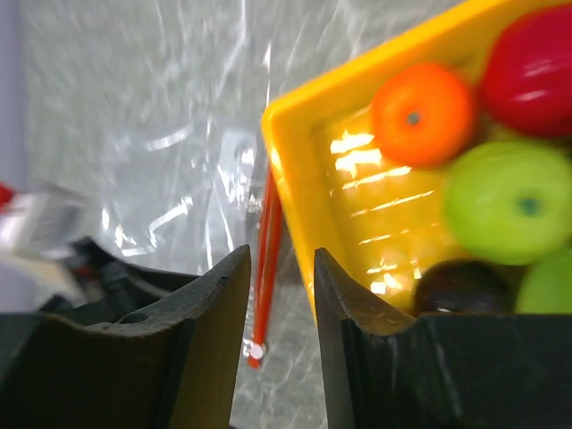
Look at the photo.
Q: I'm trying to tell which is farther from the camera, the spot at pixel x=223, y=339 or the spot at pixel x=205, y=339.
A. the spot at pixel x=223, y=339
B. the spot at pixel x=205, y=339
A: A. the spot at pixel x=223, y=339
Q: I'm trying to tell which is farther from the camera, the spot at pixel x=223, y=251 or the spot at pixel x=110, y=130.
A. the spot at pixel x=110, y=130
B. the spot at pixel x=223, y=251
A: A. the spot at pixel x=110, y=130
Q: I'm trying to tell which is farther from the camera, the spot at pixel x=350, y=331 or the spot at pixel x=142, y=249.
A. the spot at pixel x=142, y=249
B. the spot at pixel x=350, y=331
A: A. the spot at pixel x=142, y=249
Q: Can you tell how far the spot at pixel x=538, y=37 is from the camera?
A. 187 mm
B. 274 mm
A: A. 187 mm
Q: Using depth, how far is the spot at pixel x=110, y=130 from the spot at pixel x=538, y=37?
A. 743 mm
B. 490 mm
A: B. 490 mm
Q: Taking depth into account, what's the distance between the spot at pixel x=223, y=339 and the spot at pixel x=350, y=331?
A. 49 mm
B. 87 mm
A: A. 49 mm
